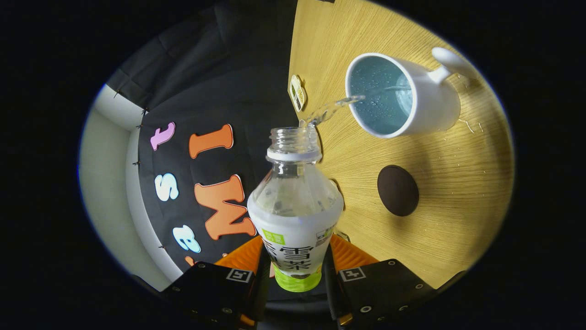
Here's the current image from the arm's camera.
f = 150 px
**Question:** Locate the cup and estimate the distance from the camera (m).
**Answer:** <398, 98>, 0.159 m

**Question:** I'm trying to figure out if the point at <212, 190> or the point at <328, 151> is closer to the camera. Which? Tell me briefly.
**Answer:** That's the point at <328, 151>.

**Question:** How far off is the point at <377, 245> from the point at <276, 67>? I need it in m. Tell me briefly.
**Answer:** Roughly 1.237 m in a straight line.

**Question:** Locate the bottle with one point.
**Answer:** <295, 215>

